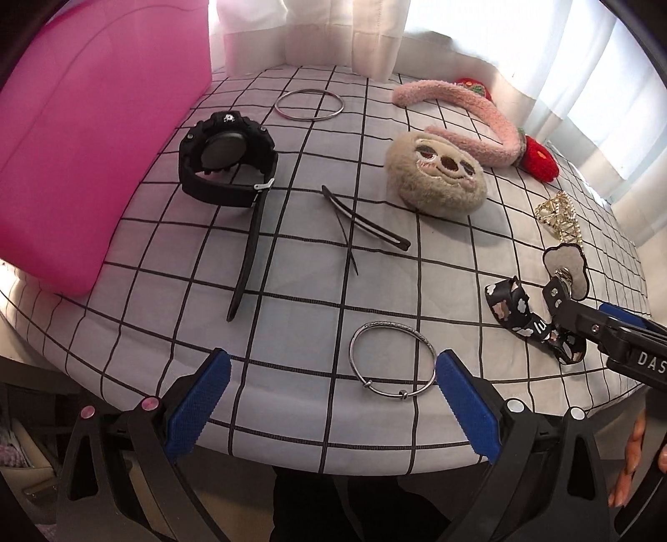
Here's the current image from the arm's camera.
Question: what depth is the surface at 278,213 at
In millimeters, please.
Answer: 164 mm

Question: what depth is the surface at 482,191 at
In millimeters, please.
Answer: 148 mm

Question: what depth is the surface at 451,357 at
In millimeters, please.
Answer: 95 mm

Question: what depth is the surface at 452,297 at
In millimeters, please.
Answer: 154 mm

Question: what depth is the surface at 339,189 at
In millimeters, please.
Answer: 175 mm

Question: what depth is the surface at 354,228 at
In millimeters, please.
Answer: 164 mm

